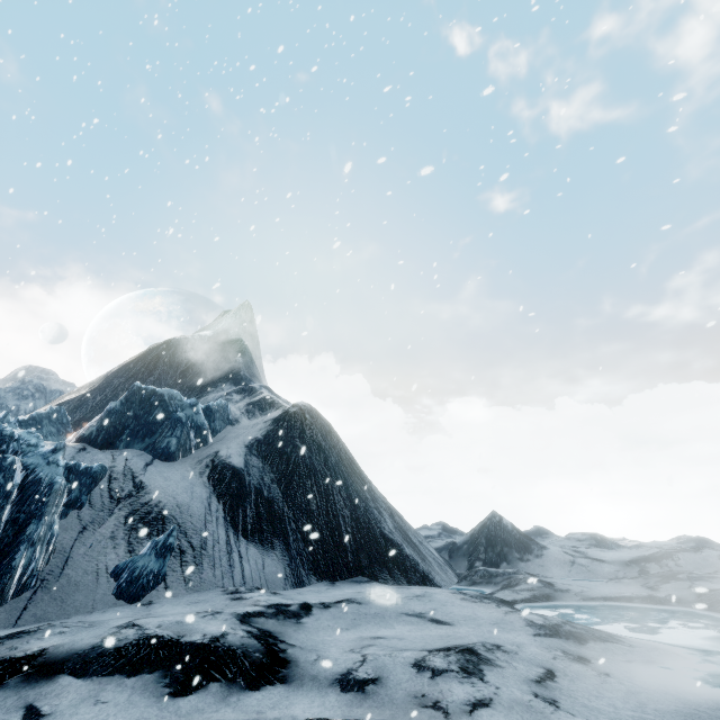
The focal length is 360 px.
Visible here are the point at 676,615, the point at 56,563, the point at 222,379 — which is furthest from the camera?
the point at 222,379

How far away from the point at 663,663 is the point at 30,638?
38.7ft

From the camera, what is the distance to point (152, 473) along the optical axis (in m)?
16.5

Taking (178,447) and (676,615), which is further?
(178,447)

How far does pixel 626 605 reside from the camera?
42.9 ft

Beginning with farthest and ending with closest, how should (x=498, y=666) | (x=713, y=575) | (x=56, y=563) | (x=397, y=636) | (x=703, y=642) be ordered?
(x=713, y=575)
(x=56, y=563)
(x=703, y=642)
(x=397, y=636)
(x=498, y=666)

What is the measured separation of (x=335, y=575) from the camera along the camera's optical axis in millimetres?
15477

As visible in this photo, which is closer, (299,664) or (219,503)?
(299,664)

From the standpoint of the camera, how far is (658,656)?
7.24 metres

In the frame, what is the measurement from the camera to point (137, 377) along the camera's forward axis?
35.5m

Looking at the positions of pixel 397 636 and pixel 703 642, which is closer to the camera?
pixel 397 636

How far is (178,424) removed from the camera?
64.9 ft

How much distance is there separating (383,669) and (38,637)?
20.5ft

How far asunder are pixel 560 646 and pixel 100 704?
26.4 feet

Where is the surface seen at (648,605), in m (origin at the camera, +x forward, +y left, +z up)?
(12.86, -10.31, -8.78)

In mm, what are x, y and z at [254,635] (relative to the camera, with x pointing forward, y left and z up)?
(6852, 2002, -5235)

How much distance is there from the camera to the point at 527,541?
25859 millimetres

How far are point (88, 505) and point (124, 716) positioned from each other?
12047 millimetres

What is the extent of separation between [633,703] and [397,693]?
332cm

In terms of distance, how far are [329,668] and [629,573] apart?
2357 centimetres

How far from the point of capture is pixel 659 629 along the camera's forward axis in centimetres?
1057

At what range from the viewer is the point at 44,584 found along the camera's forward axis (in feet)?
33.9

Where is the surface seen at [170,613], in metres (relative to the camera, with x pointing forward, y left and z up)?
(8.84, 4.66, -6.23)
